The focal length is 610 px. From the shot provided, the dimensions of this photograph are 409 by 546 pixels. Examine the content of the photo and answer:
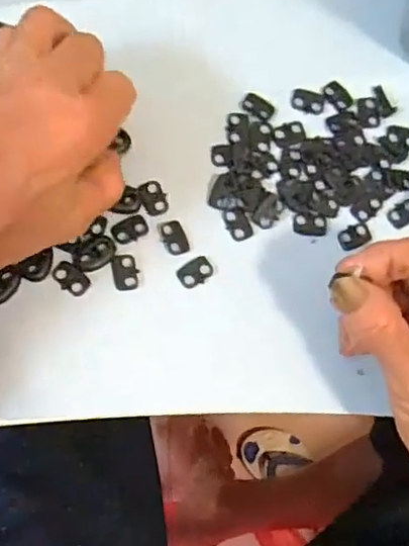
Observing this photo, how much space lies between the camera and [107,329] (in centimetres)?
31.0

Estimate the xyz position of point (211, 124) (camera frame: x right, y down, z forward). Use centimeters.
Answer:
(0.4, -7.9, 34.3)

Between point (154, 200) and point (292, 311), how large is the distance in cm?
9.3

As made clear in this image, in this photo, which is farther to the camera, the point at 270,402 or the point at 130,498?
the point at 130,498

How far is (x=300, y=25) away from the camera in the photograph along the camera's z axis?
36.5cm

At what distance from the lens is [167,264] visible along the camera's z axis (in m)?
0.318

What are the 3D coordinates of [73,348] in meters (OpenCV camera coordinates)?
(-0.066, 0.038, 0.305)

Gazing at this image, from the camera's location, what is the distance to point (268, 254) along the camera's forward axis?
32.7cm

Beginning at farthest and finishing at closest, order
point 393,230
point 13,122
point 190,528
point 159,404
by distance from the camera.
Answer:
point 190,528
point 393,230
point 159,404
point 13,122

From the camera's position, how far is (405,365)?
26.0 centimetres

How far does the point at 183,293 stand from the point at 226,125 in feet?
0.317

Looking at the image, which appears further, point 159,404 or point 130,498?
point 130,498

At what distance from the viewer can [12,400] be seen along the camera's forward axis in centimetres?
29.3

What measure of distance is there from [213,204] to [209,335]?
0.227 ft

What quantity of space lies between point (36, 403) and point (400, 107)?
0.843 feet

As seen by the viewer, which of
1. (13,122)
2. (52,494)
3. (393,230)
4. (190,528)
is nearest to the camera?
(13,122)

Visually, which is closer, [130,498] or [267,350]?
[267,350]

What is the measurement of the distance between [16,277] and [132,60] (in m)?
0.135

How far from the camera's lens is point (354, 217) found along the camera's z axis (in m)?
0.338

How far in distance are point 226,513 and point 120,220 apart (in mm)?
495

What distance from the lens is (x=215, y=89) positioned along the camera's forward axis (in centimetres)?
34.7

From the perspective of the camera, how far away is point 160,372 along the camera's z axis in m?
0.310

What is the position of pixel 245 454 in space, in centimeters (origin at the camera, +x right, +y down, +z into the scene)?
(6.8, 29.5, 96.5)
